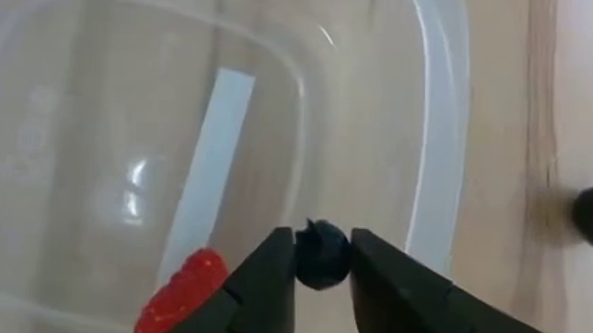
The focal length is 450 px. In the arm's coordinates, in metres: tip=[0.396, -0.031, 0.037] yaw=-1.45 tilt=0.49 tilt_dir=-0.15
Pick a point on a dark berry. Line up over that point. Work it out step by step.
Dark berry: pixel (321, 255)
Where the gripper would land: (332, 248)
Error right in the image ≈ -0.004 m
Error up in the image ≈ -0.002 m
Image right, in the arm's axes = (cos(yaw), sin(yaw)) = (cos(-1.45), sin(-1.45)) = (0.121, -0.993)
Image up, in the arm's axes = (-sin(yaw), cos(yaw)) = (0.993, 0.121)
Move = error right × image right + error up × image up = -0.004 × (0.121, -0.993) + (-0.002) × (0.993, 0.121) = (-0.002, 0.004) m
New position = tip + move = (0.396, -0.031) + (-0.002, 0.004) = (0.394, -0.027) m
Length of the move = √((-0.002)² + 0.004²) = 0.004 m
Lined up already (within 0.02 m)? 0.004 < 0.02, so yes
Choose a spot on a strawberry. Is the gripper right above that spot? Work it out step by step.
Strawberry: pixel (184, 296)
Where the gripper would land: (332, 248)
Error right in the image ≈ -0.037 m
Error up in the image ≈ -0.014 m
Image right, in the arm's axes = (cos(yaw), sin(yaw)) = (cos(-1.45), sin(-1.45)) = (0.121, -0.993)
Image up, in the arm's axes = (-sin(yaw), cos(yaw)) = (0.993, 0.121)
Move = error right × image right + error up × image up = -0.037 × (0.121, -0.993) + (-0.014) × (0.993, 0.121) = (-0.018, 0.035) m
New position = tip + move = (0.396, -0.031) + (-0.018, 0.035) = (0.378, 0.004) m
Length of the move = √((-0.018)² + 0.035²) = 0.039 m
Lined up (within 0.02 m)? 0.039 ≥ 0.02, so no
